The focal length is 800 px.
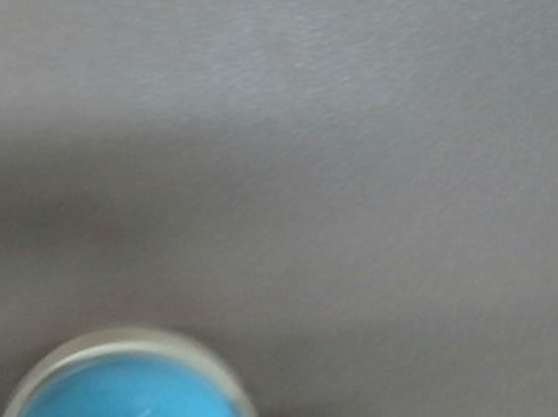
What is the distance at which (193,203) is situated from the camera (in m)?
0.19

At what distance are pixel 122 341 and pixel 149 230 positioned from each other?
1.08 inches

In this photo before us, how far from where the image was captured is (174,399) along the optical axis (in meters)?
0.17

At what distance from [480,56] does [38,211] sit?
11.2 cm

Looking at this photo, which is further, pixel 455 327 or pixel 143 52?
pixel 455 327

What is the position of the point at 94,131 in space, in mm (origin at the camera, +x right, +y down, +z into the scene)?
(-44, -18, 185)

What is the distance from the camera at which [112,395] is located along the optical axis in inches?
6.78

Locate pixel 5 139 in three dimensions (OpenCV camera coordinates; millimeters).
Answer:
(-65, -16, 182)

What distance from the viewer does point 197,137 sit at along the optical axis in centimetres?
19.0

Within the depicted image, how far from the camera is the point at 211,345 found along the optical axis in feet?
0.65

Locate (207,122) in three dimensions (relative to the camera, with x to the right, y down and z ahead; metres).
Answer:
(-0.017, -0.020, 0.190)

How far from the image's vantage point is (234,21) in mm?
188

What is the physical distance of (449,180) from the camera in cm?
20.2

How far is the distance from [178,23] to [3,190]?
0.06m

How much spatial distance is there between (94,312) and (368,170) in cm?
7.5

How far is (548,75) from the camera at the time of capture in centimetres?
20.3

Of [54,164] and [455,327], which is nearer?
[54,164]

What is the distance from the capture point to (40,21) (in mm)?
180

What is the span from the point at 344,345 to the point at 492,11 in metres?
0.09

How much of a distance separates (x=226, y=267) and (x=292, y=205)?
2.2cm
